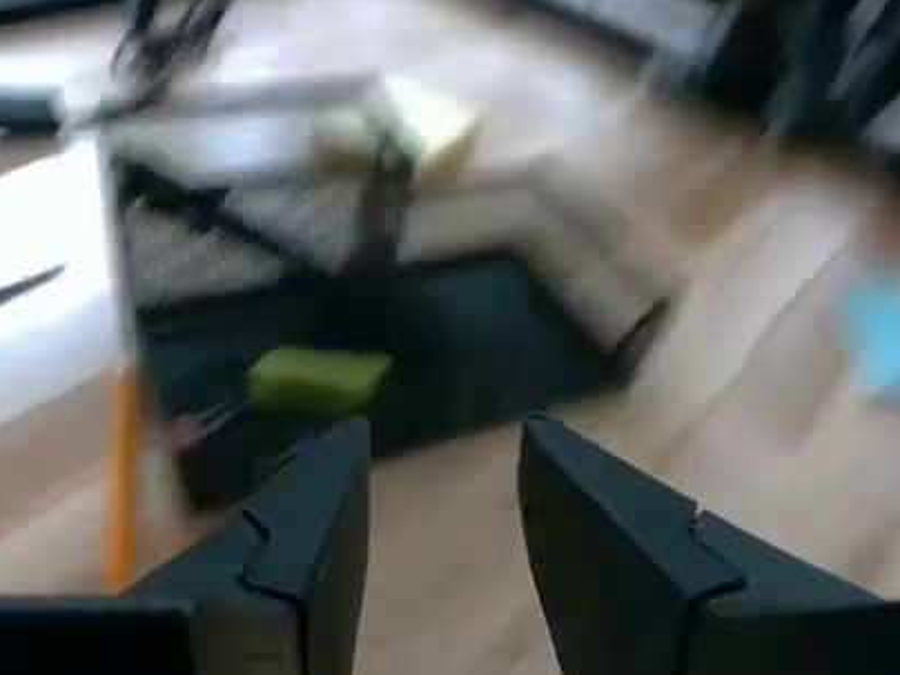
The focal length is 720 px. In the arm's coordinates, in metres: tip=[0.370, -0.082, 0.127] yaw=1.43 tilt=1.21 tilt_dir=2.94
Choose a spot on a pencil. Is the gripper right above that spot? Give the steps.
Pencil: at (121, 537)
Where the gripper would land: below the picture
Error right in the picture ≈ -0.079 m
Error up in the picture ≈ 0.063 m
Picture right, in the arm's axes = (cos(yaw), sin(yaw)) = (cos(1.43), sin(1.43)) = (0.140, 0.990)
Picture up, in the arm's axes = (-sin(yaw), cos(yaw)) = (-0.990, 0.140)
Move = error right × picture right + error up × picture up = -0.079 × (0.140, 0.990) + 0.063 × (-0.990, 0.140) = (-0.073, -0.069) m
Target = tip + move = (0.370, -0.082) + (-0.073, -0.069) = (0.297, -0.151) m
Length of the move = √((-0.073)² + (-0.069)²) = 0.100 m
Lined up (within 0.02 m)? 0.100 ≥ 0.02, so no
